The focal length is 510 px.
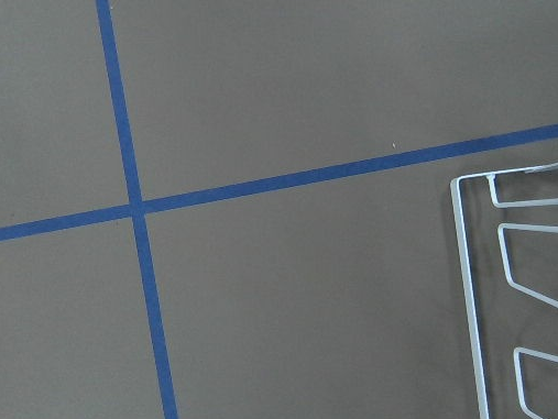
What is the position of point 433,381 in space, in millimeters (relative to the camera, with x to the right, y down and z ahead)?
(113, 127, 385)

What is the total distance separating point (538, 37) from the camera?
391 millimetres

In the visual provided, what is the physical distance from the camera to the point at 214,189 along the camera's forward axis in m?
0.392

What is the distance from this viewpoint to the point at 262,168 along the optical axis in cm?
39.2

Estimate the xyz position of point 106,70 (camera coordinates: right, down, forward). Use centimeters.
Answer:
(-13.6, -10.9, 39.6)

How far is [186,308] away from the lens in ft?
1.279

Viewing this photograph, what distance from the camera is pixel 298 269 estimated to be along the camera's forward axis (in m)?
0.389

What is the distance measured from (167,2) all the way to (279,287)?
239mm

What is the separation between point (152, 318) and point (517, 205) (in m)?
0.287

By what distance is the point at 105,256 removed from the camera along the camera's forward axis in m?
0.392

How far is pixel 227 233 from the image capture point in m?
0.391

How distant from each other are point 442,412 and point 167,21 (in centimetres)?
36.4

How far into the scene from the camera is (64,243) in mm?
393

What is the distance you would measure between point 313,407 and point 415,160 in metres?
0.201

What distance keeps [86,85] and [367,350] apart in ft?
0.976

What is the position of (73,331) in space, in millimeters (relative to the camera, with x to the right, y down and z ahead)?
(-159, 94, 391)

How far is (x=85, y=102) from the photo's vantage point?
15.56 inches

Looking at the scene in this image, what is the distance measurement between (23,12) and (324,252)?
1.003 ft
